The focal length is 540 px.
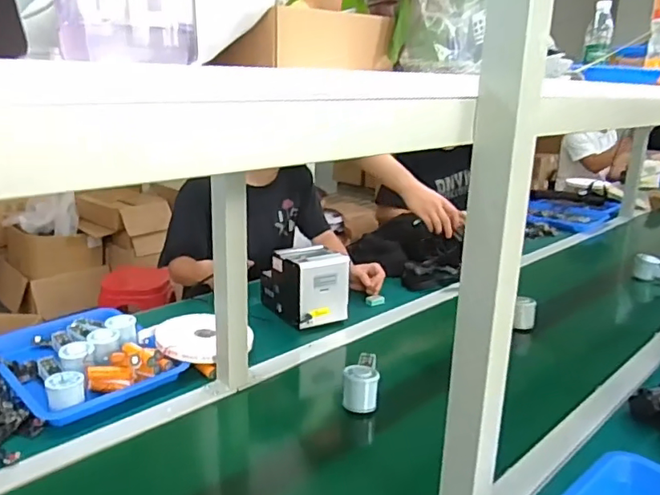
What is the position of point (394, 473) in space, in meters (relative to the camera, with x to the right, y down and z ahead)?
(0.125, 0.450, 1.089)

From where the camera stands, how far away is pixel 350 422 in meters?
0.872

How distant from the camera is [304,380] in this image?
1.146 meters

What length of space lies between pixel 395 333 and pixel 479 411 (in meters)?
0.594

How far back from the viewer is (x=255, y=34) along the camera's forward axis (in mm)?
535

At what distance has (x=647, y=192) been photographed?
227.3 cm

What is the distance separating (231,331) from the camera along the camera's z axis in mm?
865

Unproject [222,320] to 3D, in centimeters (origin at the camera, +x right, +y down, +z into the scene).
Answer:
(-17.5, 11.9, 86.3)

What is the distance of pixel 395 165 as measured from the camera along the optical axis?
4.724 ft

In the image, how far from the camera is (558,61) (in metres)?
0.693

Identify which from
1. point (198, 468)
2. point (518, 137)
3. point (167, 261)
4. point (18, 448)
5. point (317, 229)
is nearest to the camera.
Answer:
point (518, 137)

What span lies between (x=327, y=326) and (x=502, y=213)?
0.711 meters

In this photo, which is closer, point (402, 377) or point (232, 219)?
point (232, 219)

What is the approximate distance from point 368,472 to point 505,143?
83.3 cm

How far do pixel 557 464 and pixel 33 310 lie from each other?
2496 millimetres

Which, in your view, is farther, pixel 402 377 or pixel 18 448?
pixel 402 377

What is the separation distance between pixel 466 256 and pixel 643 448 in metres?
0.505

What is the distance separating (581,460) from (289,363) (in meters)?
0.494

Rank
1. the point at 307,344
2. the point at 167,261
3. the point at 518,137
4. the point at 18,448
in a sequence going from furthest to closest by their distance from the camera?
the point at 167,261 → the point at 307,344 → the point at 18,448 → the point at 518,137

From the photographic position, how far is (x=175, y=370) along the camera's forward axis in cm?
89.3

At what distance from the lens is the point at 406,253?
4.845ft

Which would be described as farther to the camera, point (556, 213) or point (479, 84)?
point (556, 213)

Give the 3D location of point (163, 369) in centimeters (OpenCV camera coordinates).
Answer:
(-28.0, 20.4, 88.1)
